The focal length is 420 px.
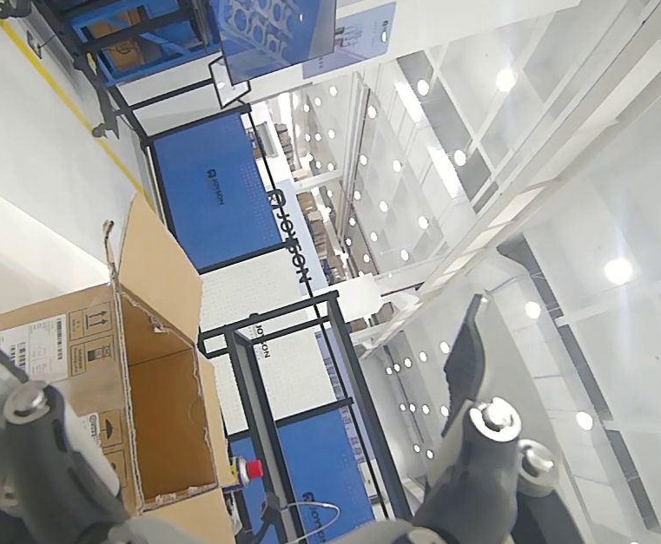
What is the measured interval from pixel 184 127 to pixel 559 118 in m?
4.800

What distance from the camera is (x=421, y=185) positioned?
22.264 ft

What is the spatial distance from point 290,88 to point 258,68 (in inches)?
41.36

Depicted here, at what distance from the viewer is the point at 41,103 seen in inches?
79.46

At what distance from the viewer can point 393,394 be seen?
714.6 cm

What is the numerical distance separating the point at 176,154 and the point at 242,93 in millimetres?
992

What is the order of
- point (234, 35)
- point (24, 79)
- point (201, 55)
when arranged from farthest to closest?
point (201, 55) → point (234, 35) → point (24, 79)

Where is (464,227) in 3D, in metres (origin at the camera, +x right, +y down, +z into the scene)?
(2.132, -0.709, 7.045)

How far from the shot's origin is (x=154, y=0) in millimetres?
2672

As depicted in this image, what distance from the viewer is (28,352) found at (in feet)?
1.280

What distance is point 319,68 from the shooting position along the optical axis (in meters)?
4.001

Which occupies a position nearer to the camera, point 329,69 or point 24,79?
point 24,79

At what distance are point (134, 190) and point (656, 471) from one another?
8.830 meters

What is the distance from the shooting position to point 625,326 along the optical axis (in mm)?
6978

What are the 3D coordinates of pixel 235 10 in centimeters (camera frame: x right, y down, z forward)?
(-59.0, -165.3, 256.8)

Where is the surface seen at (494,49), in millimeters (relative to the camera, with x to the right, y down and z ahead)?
(2177, -2970, 5836)

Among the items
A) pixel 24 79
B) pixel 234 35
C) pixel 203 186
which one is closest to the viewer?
pixel 24 79

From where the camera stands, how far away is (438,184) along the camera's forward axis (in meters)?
6.779

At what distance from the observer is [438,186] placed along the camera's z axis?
22.273 feet

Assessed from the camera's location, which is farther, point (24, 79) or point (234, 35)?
point (234, 35)

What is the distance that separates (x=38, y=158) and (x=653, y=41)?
20.555 ft

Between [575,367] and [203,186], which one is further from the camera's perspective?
[575,367]

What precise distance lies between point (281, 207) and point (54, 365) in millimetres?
3484
